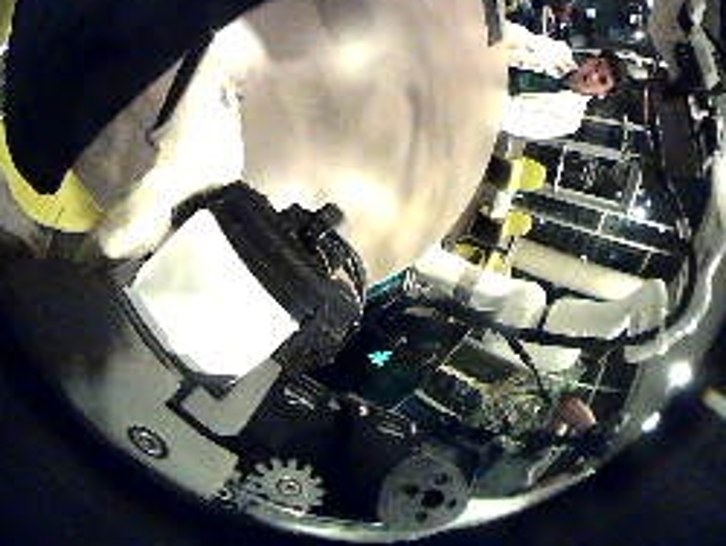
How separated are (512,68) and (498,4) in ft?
1.684

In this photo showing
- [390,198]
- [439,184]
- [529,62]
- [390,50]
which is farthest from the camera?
[529,62]

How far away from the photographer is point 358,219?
26.7cm

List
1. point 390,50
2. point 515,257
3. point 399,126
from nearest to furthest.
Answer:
point 390,50 → point 399,126 → point 515,257

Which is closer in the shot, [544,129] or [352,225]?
[352,225]

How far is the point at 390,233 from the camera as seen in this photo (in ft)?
1.088

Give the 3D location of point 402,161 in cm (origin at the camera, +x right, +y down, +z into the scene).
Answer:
(5.3, -14.0, 26.0)

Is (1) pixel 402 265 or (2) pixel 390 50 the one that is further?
(1) pixel 402 265

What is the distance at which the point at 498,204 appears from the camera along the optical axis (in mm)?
3358

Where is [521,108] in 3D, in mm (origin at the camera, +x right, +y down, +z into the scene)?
(672, -564, 591)

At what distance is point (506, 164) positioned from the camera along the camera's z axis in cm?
235.1

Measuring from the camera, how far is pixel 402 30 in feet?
0.444

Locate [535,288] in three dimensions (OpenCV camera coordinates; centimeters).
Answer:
(36.7, 8.1, 44.1)

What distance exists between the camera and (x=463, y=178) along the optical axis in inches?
16.92

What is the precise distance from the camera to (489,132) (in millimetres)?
434

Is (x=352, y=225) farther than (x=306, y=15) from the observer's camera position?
Yes

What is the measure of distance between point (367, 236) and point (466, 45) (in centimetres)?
37.7

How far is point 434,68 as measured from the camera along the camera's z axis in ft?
0.653

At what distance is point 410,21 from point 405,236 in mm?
321

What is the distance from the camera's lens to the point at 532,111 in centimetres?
58.0

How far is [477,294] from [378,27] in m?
0.523

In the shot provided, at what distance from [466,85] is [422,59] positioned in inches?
6.22

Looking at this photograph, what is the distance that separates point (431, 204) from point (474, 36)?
352mm
